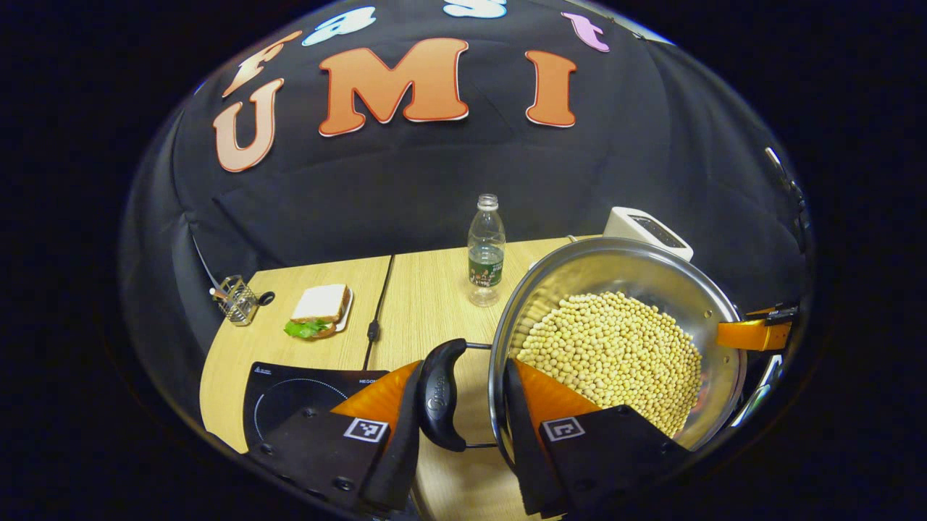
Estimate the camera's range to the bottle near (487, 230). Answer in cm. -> Estimated at 34.4 cm.
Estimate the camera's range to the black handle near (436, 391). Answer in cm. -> Estimated at 10.4 cm.
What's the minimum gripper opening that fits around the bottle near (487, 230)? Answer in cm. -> Around 5.7 cm, I'd say.
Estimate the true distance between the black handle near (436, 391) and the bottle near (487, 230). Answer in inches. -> 11.0 in or so.
